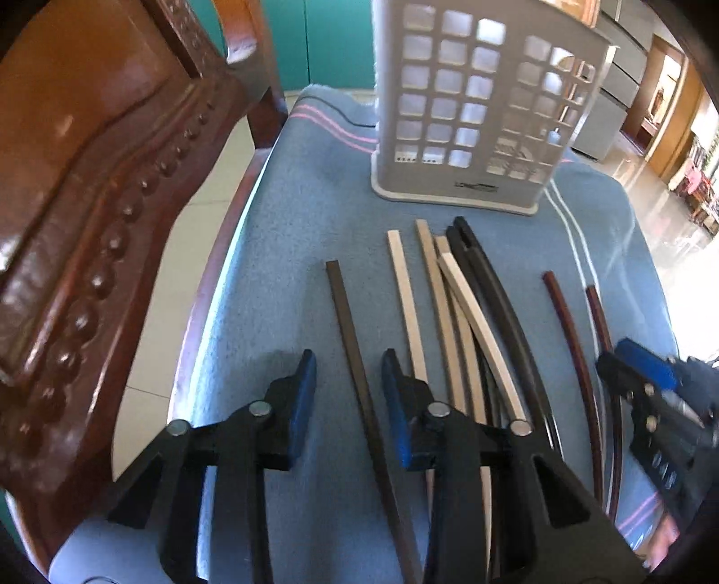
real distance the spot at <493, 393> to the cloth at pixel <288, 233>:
0.13m.
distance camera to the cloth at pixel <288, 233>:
0.14m.
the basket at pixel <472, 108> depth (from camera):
0.11m.
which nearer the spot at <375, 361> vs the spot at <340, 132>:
The spot at <375, 361>.
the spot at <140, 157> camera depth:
0.07m.
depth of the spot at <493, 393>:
0.11m.
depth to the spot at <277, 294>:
0.13m.
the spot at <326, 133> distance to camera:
0.19m.
